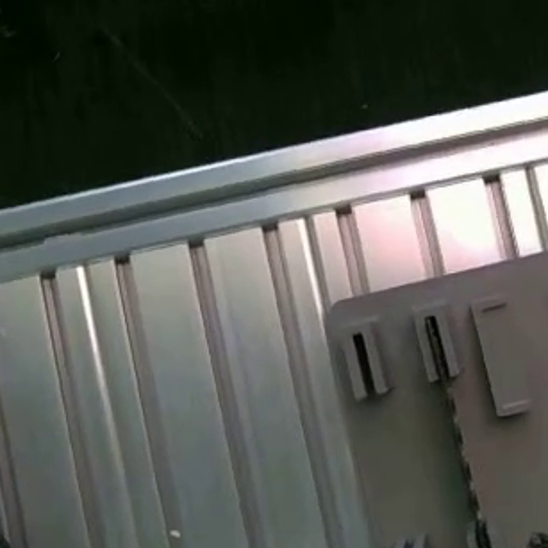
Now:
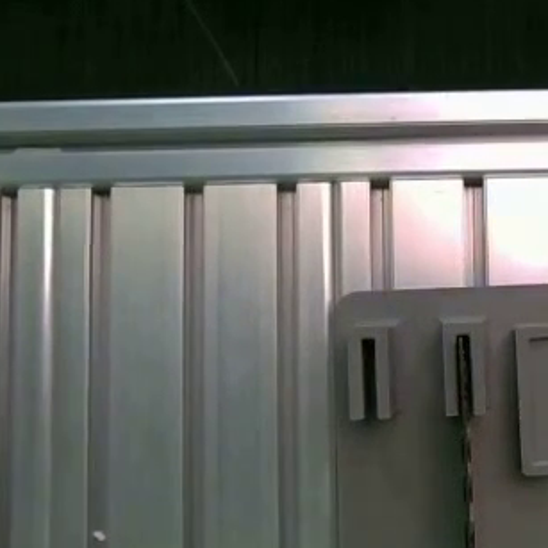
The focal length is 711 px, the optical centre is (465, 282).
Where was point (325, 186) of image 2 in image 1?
[300, 221]
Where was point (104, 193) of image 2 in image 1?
[124, 261]
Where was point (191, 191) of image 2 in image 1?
[194, 245]
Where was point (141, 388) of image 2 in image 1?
[186, 408]
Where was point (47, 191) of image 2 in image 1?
[78, 269]
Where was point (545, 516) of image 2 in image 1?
[523, 446]
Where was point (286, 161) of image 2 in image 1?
[265, 207]
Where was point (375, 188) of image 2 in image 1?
[340, 214]
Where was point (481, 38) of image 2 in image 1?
[416, 45]
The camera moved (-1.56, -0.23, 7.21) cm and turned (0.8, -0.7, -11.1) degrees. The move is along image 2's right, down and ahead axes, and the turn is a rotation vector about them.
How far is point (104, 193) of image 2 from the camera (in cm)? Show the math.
Match in image 1: (124, 261)
Lens distortion: small
With the camera's turn undone = (124, 261) rotated by (-0.8, 0.7, 11.1) degrees = (144, 207)
Shift in x = 144 - 104 = 40 px
Pixels from centre = 144 - 465 = -321 px
Depth = (focal length * move right - pixels from centre * move ahead) / shift = (711 * (-1.56) - (-321) * 7.21) / 40 = (-1109.16 - (-2314.41)) / 40 = 1205.25 / 40 = 30.1 cm
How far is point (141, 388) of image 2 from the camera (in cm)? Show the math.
Match in image 1: (186, 408)
Lens distortion: small
With the camera's turn undone = (186, 408) rotated by (-0.8, 0.7, 11.1) degrees = (175, 362)
Shift in x = 175 - 141 = 34 px
Pixels from centre = 175 - 465 = -290 px
Depth = (focal length * move right - pixels from centre * move ahead) / shift = (711 * (-1.56) - (-290) * 7.21) / 34 = (-1109.16 - (-2090.9)) / 34 = 981.74 / 34 = 28.9 cm
